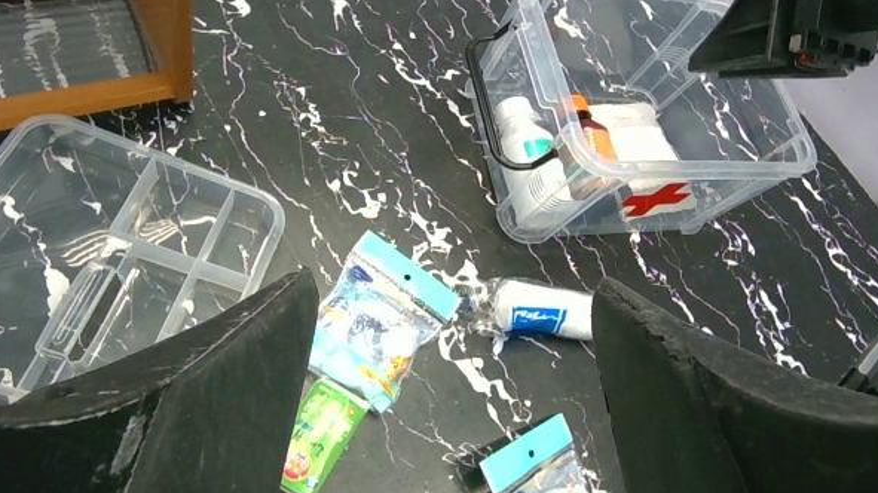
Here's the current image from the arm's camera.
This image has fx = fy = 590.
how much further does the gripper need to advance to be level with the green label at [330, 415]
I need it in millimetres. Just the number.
40
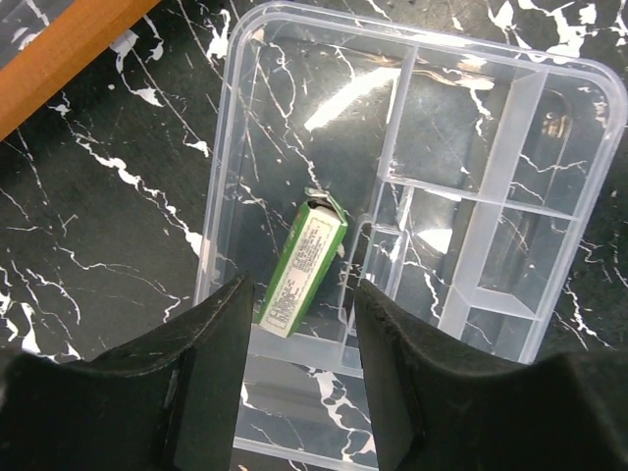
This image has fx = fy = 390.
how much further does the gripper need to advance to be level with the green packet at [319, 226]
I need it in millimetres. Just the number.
20
